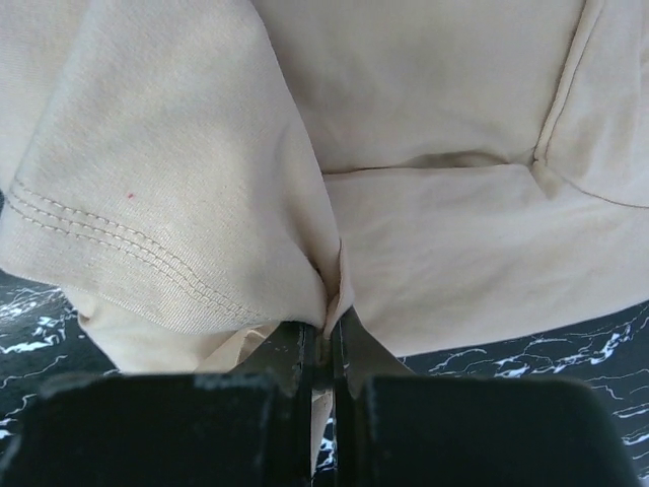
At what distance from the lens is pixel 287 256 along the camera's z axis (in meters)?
0.11

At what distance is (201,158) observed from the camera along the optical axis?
10.4cm

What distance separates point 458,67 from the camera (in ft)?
0.52

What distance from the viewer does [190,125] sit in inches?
4.04

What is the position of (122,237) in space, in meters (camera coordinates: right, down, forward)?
(-0.054, -0.003, 0.103)

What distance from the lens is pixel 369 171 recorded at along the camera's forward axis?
0.596ft

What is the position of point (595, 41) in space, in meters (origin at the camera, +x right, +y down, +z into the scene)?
(0.109, -0.085, 0.161)

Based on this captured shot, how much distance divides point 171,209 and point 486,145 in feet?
0.47

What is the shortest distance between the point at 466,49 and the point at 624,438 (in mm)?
399

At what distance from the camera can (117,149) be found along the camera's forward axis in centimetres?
10.1

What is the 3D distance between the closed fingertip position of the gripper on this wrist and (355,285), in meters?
0.05

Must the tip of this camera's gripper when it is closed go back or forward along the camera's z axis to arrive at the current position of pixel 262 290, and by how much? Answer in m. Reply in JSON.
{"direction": "back", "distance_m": 0.042}

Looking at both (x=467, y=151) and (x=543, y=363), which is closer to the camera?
(x=467, y=151)

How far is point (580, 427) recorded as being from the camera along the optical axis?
31 mm

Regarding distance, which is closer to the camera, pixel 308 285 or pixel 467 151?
pixel 308 285

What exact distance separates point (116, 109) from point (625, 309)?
308mm

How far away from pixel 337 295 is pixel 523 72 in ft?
0.41

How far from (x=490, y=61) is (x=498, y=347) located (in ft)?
0.60

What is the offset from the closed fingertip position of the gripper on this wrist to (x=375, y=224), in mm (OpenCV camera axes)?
(24, -30, 40)

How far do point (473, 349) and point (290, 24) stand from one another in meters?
0.22

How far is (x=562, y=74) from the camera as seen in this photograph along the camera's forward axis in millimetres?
167

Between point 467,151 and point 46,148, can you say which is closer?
point 46,148

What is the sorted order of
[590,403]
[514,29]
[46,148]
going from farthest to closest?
[514,29]
[46,148]
[590,403]

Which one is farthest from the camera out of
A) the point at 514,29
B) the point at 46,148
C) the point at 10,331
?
the point at 10,331

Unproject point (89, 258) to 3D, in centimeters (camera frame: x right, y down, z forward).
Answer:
(-6.2, 0.3, 10.3)

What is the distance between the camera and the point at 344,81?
0.16 meters

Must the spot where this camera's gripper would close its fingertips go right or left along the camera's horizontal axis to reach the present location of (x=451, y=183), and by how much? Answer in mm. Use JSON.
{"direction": "right", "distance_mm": 60}
